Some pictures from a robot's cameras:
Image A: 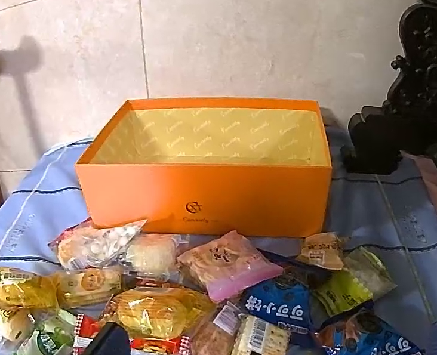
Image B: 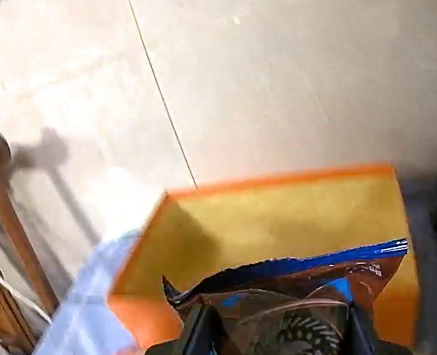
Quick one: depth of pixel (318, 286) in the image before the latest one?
About 0.396 m
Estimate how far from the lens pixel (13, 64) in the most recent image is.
About 0.584 m
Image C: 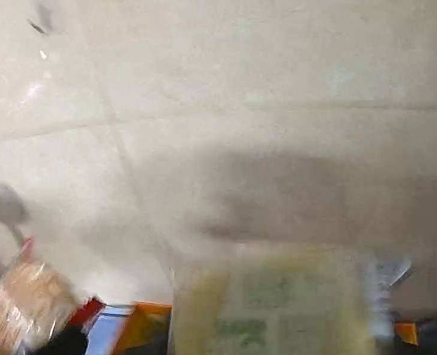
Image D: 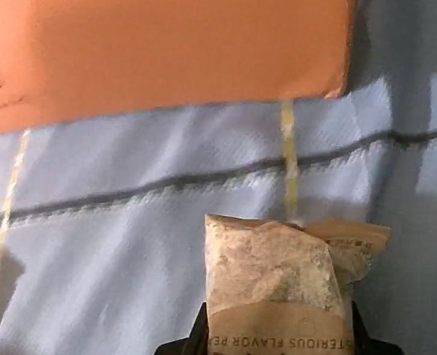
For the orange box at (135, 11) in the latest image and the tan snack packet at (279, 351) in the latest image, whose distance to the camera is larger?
The orange box
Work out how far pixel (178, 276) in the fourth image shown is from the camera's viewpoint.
About 0.143 m
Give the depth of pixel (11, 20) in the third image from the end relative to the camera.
About 0.536 m
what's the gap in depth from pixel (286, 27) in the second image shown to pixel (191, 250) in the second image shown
About 0.119 m
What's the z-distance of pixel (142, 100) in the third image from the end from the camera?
About 0.563 m
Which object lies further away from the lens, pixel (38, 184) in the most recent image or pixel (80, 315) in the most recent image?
Pixel (38, 184) in the most recent image
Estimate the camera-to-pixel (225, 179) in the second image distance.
About 0.601 m
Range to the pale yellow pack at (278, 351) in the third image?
About 0.079 m
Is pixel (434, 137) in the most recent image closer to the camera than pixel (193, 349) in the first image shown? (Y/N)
Y
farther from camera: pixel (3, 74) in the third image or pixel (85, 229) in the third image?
Pixel (85, 229) in the third image
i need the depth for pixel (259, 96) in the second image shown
About 0.509 m
